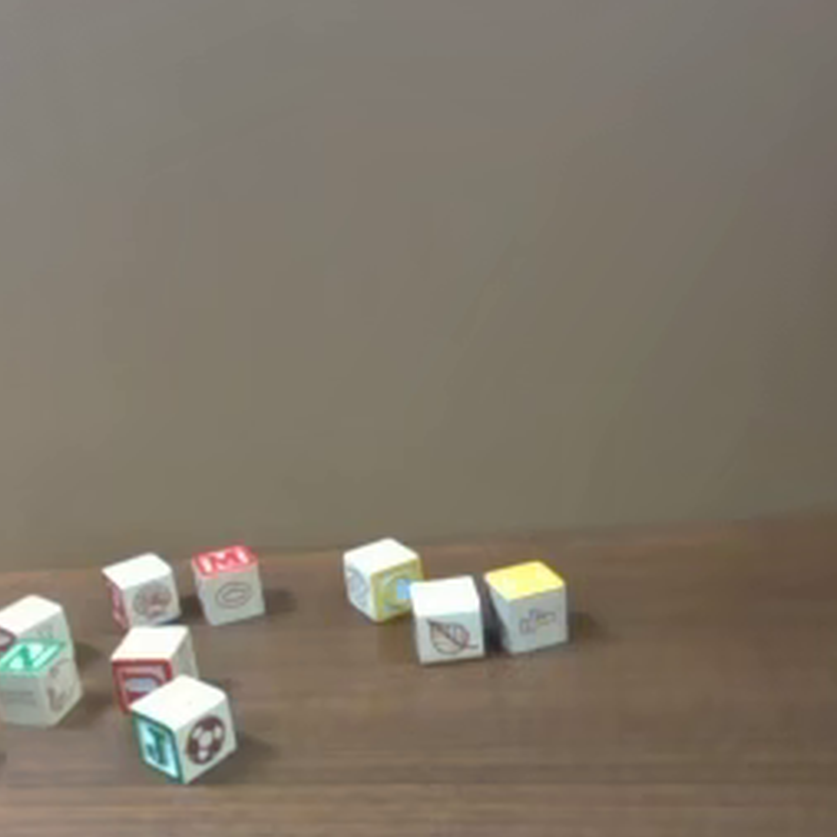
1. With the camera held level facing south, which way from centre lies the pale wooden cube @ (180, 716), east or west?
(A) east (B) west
A
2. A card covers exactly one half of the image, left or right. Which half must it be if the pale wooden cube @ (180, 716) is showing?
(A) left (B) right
B
